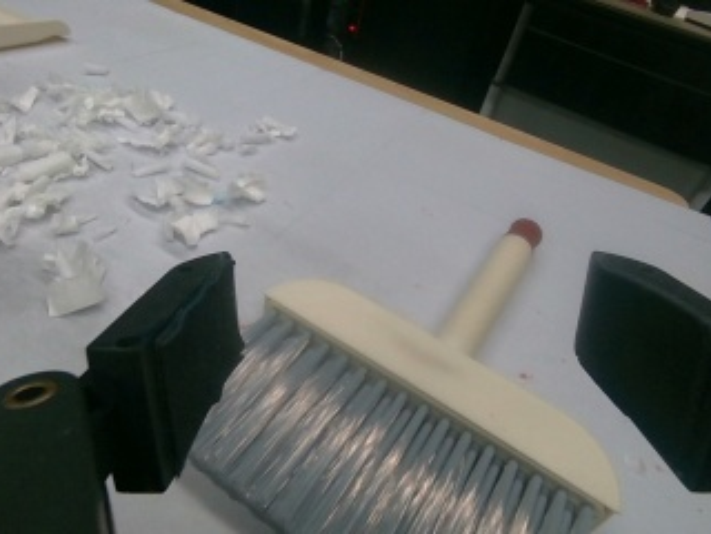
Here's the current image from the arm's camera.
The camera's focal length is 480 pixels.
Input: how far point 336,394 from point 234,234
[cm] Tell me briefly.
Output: About 13 cm.
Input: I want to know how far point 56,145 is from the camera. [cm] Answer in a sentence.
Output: The camera is 31 cm from point 56,145.
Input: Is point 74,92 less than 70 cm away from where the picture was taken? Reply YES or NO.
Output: YES.
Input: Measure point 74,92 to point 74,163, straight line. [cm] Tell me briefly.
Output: Roughly 10 cm in a straight line.
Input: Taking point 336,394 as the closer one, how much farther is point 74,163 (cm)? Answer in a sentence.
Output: That's about 11 cm.
